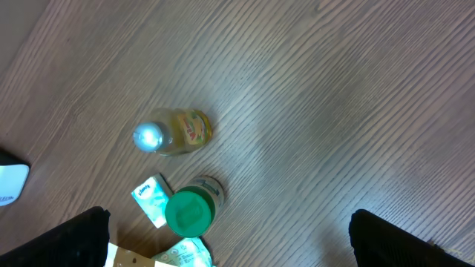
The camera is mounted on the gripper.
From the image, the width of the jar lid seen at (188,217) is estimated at 6 centimeters.
